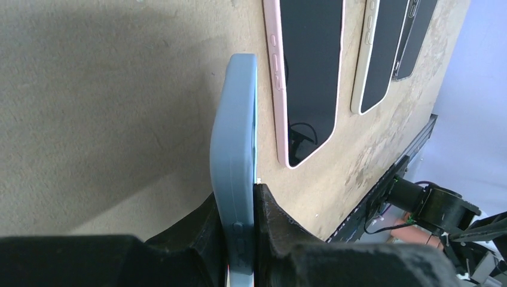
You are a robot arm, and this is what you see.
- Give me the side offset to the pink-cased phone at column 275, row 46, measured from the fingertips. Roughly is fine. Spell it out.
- Right two centimetres
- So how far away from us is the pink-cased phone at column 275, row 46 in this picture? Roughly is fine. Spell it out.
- Sixteen centimetres
